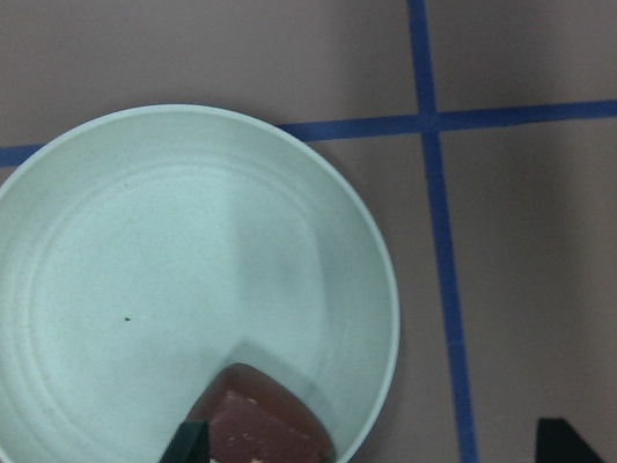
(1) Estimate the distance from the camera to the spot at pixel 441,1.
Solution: About 280 millimeters
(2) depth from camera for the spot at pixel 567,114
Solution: About 284 millimeters
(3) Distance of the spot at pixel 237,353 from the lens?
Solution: About 268 millimeters
